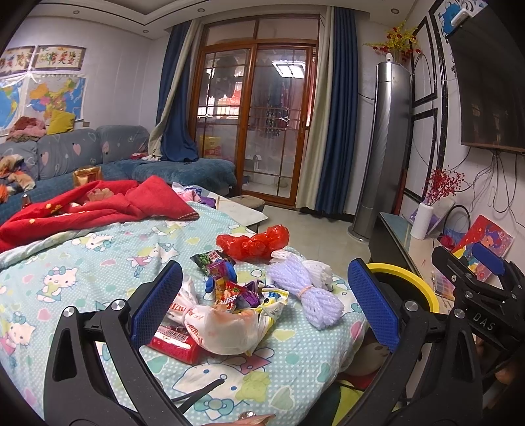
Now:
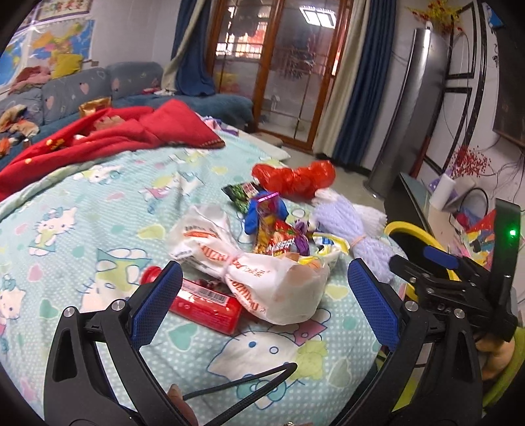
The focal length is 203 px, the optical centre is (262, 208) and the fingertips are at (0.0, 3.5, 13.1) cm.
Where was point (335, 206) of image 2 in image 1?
[286, 264]
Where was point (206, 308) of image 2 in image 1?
[171, 344]
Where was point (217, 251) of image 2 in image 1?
[178, 304]
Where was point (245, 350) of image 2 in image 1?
[200, 375]
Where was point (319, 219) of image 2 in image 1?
[272, 277]
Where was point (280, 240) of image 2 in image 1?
[228, 296]
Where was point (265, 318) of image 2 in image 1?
[208, 349]
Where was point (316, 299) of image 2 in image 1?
[243, 337]
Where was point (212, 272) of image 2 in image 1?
[177, 319]
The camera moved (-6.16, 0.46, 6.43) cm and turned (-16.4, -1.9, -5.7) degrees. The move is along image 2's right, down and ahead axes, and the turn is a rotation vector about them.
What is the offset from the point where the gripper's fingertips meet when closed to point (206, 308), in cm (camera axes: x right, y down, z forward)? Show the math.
Same point in image 1: (171, 344)
Lens distortion: too large to triangulate
Depth by eye ≈ 14.6 cm
Right of the camera ≈ -4.6 cm
Down from the camera ≈ 8.2 cm
From the fingertips = (right, down, depth) - fingertips = (-4.6, 8.2, 14.6) - (0.0, 3.5, 13.1) = (-4.6, 4.7, 1.5) cm
Is that point where the fingertips would close? no
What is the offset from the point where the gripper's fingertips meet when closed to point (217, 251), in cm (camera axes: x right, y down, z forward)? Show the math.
Same point in image 1: (178, 304)
Lens distortion: too large to triangulate
Depth by eye ≈ 16.8 cm
Right of the camera ≈ -3.9 cm
Down from the camera ≈ 3.6 cm
From the fingertips = (right, down, depth) - fingertips = (-3.9, 3.6, 16.8) - (0.0, 3.5, 13.1) = (-3.9, 0.1, 3.7) cm
Is that point where the fingertips would close? no
